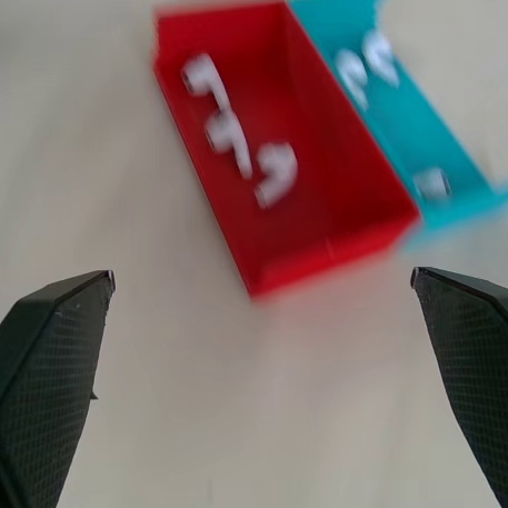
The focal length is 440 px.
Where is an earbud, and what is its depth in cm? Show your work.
Location: (199, 73)
Endpoints: (190, 93), (220, 78)
Span in pixels = sqrt((220 - 190)^2 + (93 - 78)^2) = 34 px
Actual span ≈ 2.2 cm
Depth = focal length * actual span / span in pixels = 440 * 2.2 / 34 = 28.5 cm
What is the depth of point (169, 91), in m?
0.290
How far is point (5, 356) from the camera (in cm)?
6.2
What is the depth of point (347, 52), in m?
0.329
